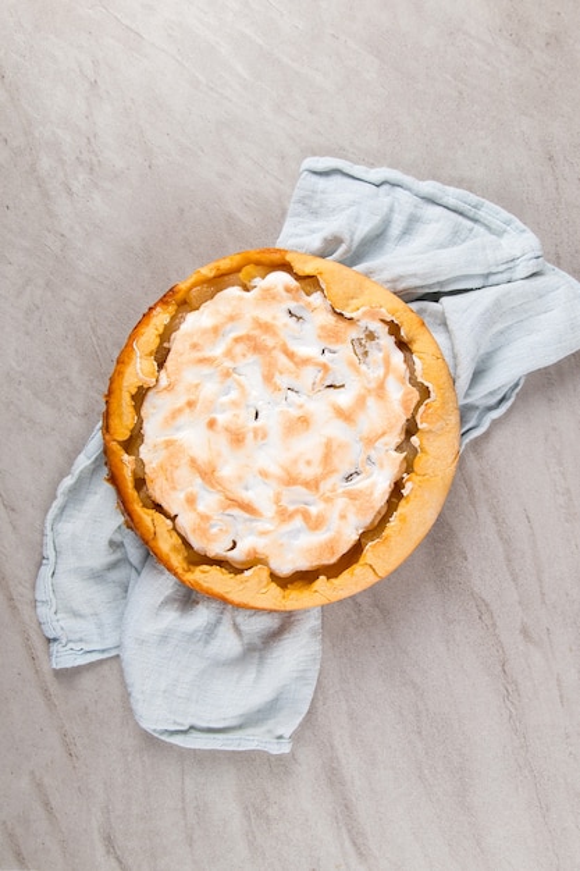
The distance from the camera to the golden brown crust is 90.8 centimetres.
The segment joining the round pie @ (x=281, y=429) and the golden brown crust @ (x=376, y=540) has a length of 10.0 centimetres.
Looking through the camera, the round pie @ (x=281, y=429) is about 90.9 centimetres away.
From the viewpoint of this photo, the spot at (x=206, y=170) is 102.4 centimetres away.
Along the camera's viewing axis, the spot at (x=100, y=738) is 102.4 centimetres out.
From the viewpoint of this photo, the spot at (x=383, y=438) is 90.7 centimetres away.
